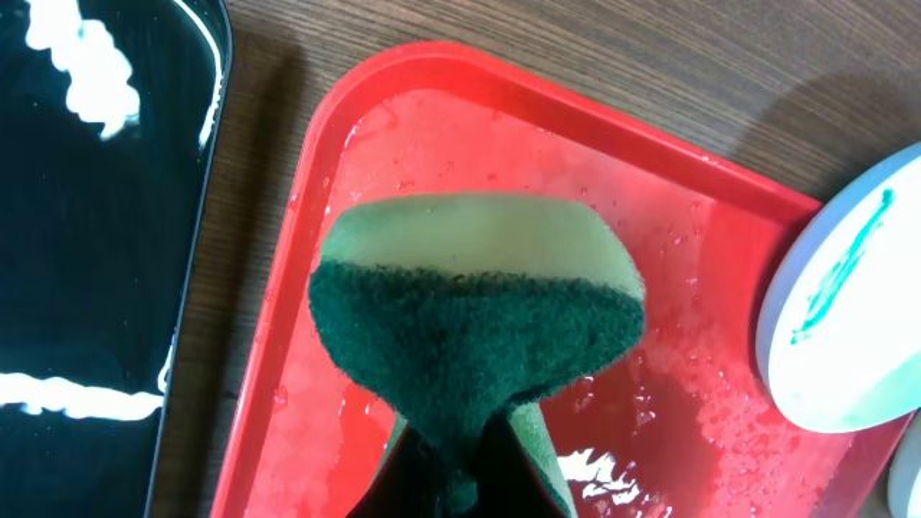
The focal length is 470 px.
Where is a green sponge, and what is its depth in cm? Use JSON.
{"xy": [478, 292], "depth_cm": 6.9}
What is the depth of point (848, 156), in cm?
24.9
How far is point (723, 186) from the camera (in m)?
0.23
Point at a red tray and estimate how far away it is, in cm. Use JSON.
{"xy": [439, 121], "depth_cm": 18.0}
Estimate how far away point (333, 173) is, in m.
0.17
